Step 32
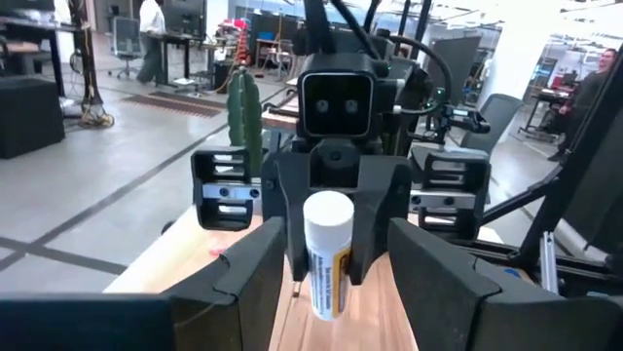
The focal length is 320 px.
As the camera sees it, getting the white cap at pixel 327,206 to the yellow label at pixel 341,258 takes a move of 0.6 cm to the right, 2.3 cm down and 0.8 cm forward.
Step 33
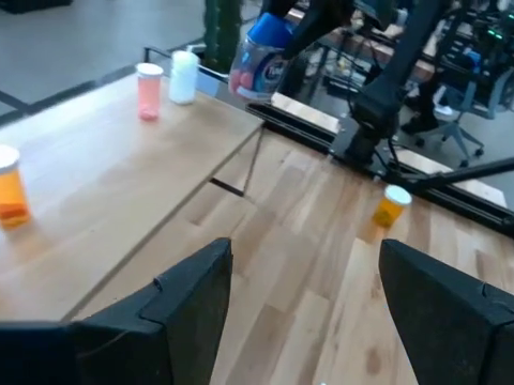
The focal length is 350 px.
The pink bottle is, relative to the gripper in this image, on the left.
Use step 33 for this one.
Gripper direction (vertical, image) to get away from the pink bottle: down.
